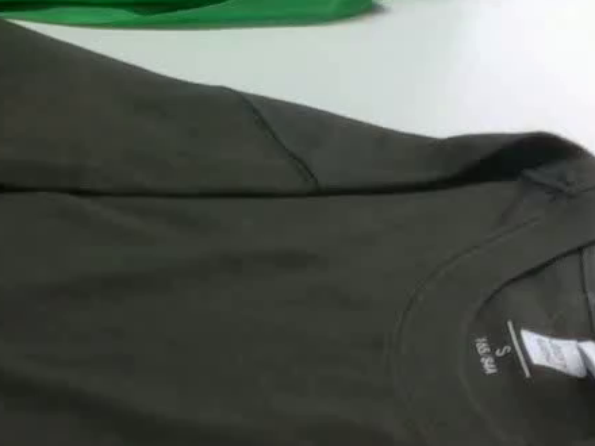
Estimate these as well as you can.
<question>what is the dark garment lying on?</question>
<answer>it's lying on a plain white surface.</answer>
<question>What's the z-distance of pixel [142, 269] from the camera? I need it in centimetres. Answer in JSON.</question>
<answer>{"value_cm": 43.1}</answer>
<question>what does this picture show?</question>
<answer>a dark grey shirt with a round neckline and a small white tag is laid out on a white surface, with something bright green at the top edge.</answer>
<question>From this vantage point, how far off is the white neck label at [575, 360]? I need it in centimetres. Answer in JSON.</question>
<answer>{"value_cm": 40.7}</answer>
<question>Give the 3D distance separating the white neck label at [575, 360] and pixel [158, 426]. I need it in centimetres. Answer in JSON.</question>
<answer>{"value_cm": 14.0}</answer>
